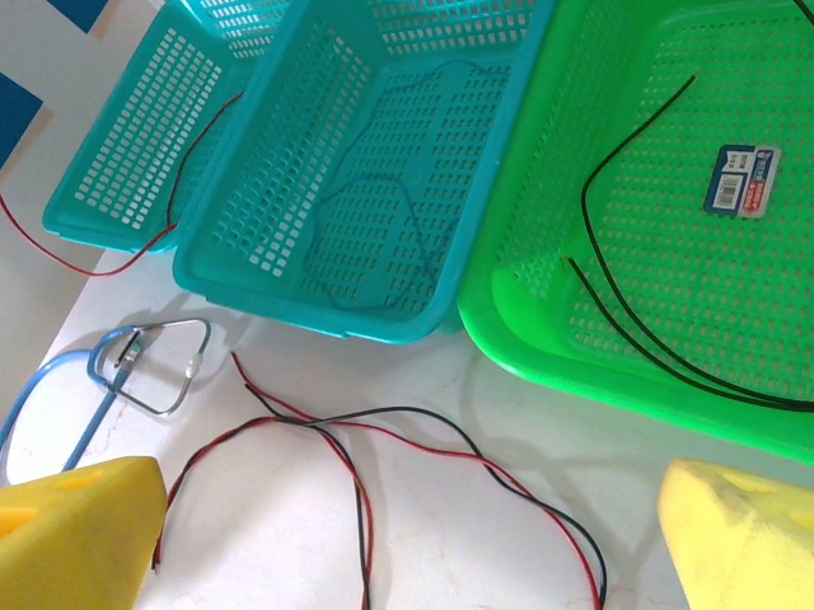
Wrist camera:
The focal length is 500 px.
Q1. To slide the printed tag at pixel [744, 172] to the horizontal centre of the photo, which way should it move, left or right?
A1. left

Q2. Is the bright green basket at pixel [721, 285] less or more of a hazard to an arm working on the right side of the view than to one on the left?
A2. more

